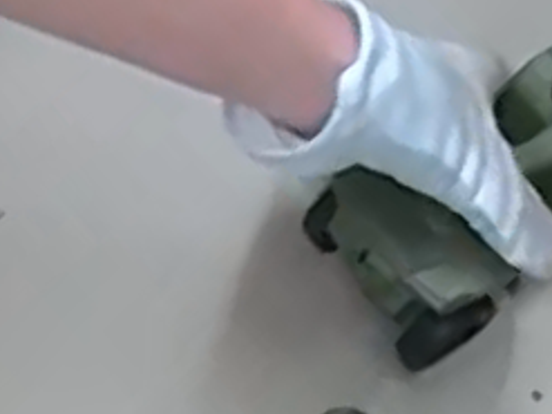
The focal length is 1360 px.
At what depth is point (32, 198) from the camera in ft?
2.005

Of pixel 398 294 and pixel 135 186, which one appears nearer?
pixel 398 294

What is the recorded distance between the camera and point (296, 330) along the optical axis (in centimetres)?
60.2

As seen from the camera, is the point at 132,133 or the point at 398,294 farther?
the point at 132,133

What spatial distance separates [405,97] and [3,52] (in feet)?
0.706

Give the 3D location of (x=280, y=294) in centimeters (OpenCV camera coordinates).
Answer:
(0.2, 3.8, 60.6)

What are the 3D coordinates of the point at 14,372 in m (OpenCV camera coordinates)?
(-0.116, 0.073, 0.599)

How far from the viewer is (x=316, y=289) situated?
60.3 cm

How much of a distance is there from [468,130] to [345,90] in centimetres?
6.6

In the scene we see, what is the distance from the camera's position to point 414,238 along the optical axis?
1.801ft

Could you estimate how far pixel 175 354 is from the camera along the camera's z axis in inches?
23.88

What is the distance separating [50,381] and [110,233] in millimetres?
70

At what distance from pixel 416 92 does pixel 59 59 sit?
0.197 metres

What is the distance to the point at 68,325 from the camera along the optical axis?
0.607 metres

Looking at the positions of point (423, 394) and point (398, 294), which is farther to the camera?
point (423, 394)

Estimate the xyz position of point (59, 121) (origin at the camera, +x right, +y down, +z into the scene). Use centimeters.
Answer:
(-9.9, -3.9, 61.5)

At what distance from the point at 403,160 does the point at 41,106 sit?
0.190m

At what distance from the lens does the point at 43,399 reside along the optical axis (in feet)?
1.966

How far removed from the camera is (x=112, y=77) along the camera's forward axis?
615mm

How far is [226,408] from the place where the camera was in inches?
23.65

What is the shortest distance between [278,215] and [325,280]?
3.5cm
